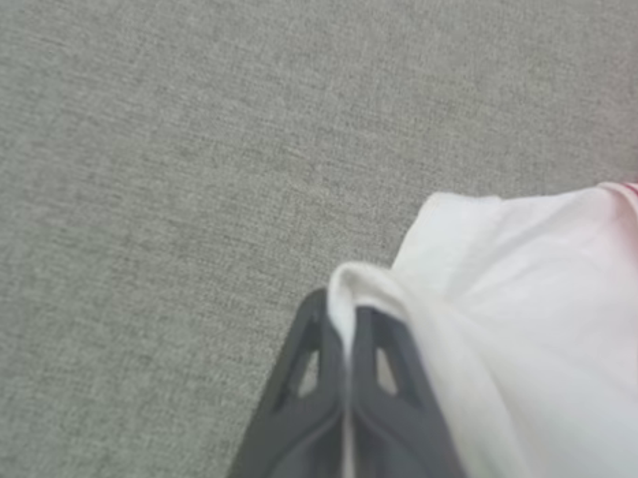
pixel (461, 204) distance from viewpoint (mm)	188
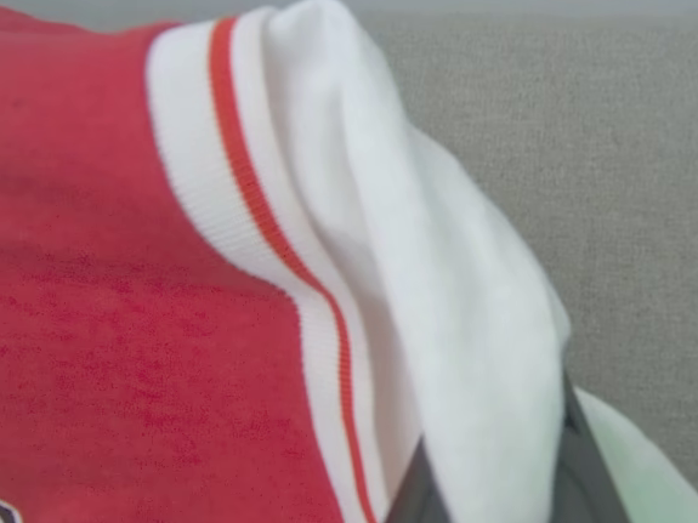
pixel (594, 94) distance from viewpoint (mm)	312
